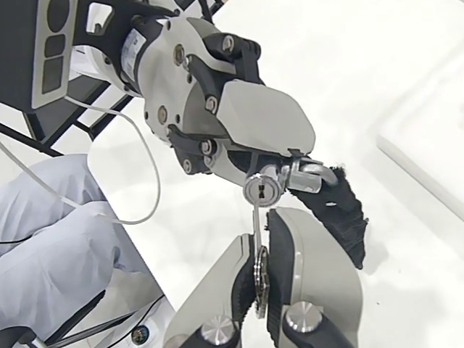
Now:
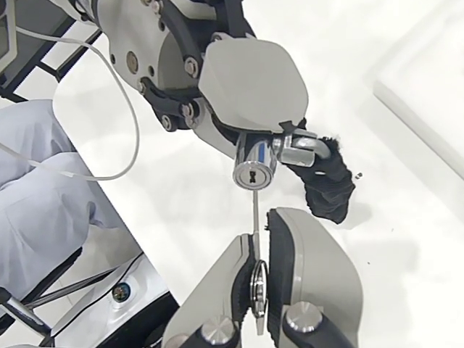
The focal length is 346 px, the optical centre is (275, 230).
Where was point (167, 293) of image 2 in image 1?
hidden
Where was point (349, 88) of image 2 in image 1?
[355, 141]
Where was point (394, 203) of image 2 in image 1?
[400, 245]
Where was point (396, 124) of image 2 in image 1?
[399, 173]
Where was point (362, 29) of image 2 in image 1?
[365, 90]
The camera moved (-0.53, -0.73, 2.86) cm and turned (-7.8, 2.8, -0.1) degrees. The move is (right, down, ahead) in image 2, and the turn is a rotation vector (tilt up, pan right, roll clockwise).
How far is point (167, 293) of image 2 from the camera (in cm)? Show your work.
Match in image 1: hidden, so can't triangulate
Depth by eye ≈ 77.4 cm
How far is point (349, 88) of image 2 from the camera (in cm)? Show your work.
Match in image 1: (355, 141)
Lens distortion: small
Corrected for the turn = (355, 141) rotated by (7.8, -2.8, 0.1) degrees = (341, 90)
Parallax in x = 341 - 349 = -8 px, too small to triangulate
Depth by eye ≈ 44.3 cm
